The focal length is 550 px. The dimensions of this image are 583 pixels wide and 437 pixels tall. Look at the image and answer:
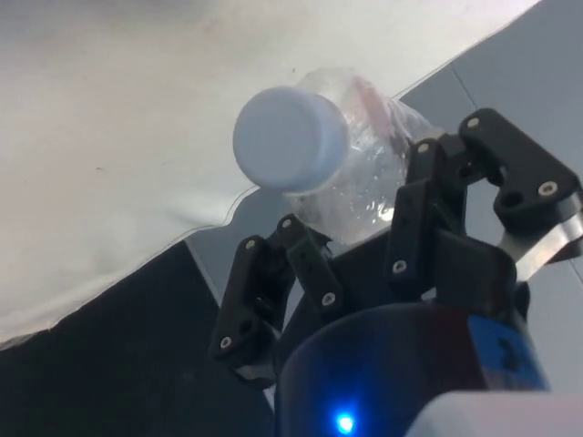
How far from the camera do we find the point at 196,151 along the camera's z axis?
47.9 cm

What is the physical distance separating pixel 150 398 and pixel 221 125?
816 millimetres

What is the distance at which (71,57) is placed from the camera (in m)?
0.265

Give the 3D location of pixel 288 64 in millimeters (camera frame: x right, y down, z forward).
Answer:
(-4, -120, 404)

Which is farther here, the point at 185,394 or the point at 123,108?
the point at 185,394

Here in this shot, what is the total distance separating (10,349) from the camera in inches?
36.63

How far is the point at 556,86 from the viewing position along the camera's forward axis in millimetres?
1132

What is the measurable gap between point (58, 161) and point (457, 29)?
0.388 metres

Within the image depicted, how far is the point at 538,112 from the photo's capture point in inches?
45.12

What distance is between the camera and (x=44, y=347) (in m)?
0.965

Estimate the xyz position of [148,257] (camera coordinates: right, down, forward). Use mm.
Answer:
(-206, 41, 795)

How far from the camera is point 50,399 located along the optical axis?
943 millimetres

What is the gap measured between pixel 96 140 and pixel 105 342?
798 millimetres

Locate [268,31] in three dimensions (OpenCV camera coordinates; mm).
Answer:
(-15, -121, 342)

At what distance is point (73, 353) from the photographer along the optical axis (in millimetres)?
1007

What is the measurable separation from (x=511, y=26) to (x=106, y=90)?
1043 millimetres

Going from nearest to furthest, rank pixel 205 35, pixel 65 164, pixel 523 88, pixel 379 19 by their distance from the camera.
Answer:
pixel 205 35 < pixel 65 164 < pixel 379 19 < pixel 523 88

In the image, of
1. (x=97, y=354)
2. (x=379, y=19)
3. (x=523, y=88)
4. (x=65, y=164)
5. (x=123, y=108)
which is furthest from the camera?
(x=523, y=88)

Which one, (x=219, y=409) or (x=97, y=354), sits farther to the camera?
(x=219, y=409)

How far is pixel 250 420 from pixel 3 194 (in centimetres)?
107.7

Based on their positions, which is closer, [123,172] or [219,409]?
[123,172]

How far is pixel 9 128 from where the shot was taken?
0.296m

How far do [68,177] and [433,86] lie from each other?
0.952 meters
